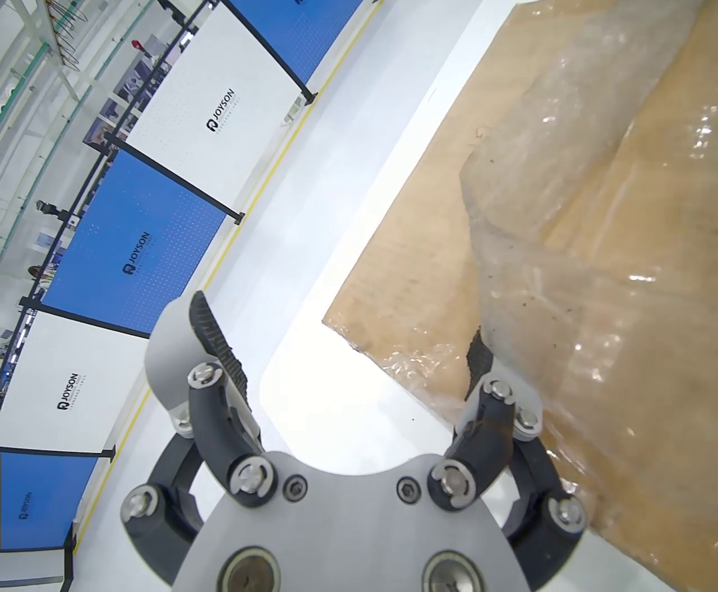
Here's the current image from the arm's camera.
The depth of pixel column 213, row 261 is 262.9 centimeters.
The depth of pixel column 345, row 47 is 270.0 centimeters.
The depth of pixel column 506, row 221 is 13.7 centimeters.
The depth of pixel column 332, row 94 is 246.2 centimeters.
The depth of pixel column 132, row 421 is 254.0 centimeters.
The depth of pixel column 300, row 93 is 264.9 centimeters.
